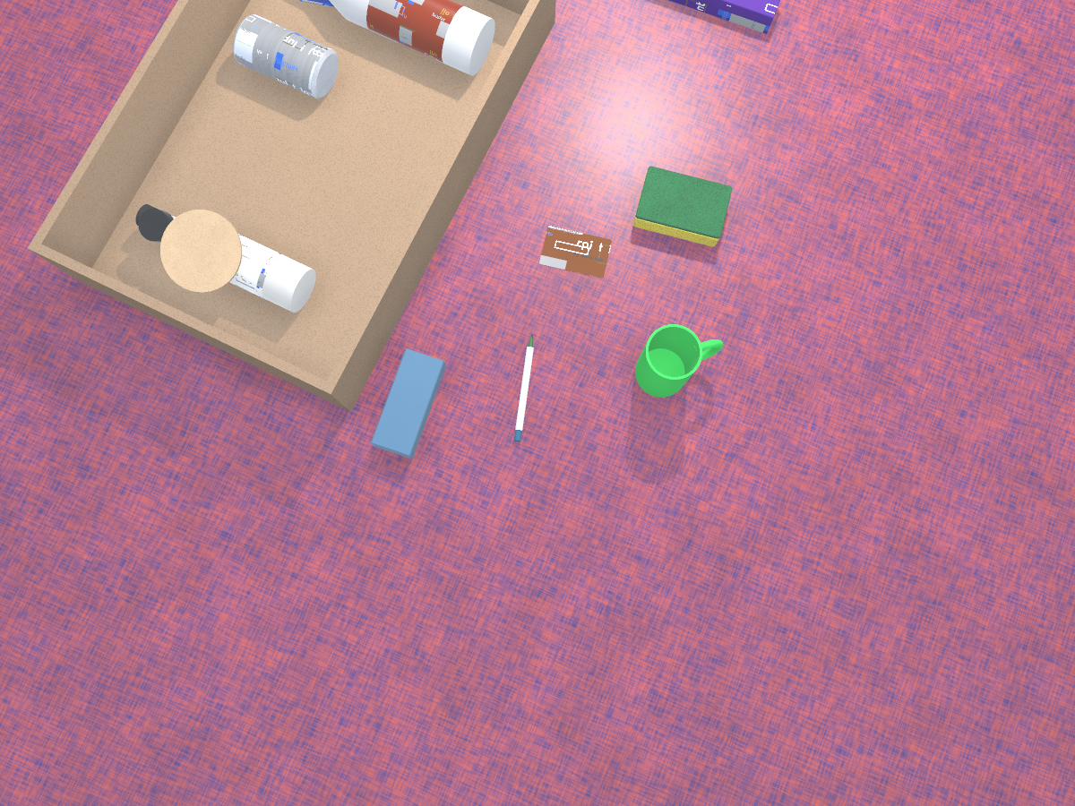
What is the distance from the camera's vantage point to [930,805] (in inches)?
43.40

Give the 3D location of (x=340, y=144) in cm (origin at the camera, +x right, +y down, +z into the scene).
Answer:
(-26.1, -34.3, 124.2)

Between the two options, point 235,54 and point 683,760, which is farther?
point 235,54

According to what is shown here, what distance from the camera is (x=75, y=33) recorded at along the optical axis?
50.05 inches

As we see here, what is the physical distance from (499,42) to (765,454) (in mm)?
657

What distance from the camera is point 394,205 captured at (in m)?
1.227

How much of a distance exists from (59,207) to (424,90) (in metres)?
0.478

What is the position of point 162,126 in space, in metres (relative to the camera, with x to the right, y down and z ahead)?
(-0.488, -0.360, 1.217)

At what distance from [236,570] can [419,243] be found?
1.504 ft

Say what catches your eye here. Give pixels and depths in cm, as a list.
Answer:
- mug (671, 359): 119.2 cm
- coaster (201, 251): 114.7 cm

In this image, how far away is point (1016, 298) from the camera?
1.214m

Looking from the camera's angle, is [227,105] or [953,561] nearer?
[953,561]

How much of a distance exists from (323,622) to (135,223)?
0.574m

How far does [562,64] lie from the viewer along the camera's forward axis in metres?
1.268

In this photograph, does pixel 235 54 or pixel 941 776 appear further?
pixel 235 54

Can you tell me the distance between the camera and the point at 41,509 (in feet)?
3.795

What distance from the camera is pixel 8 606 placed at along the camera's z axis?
1.135 metres

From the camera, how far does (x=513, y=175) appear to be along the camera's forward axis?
48.79 inches
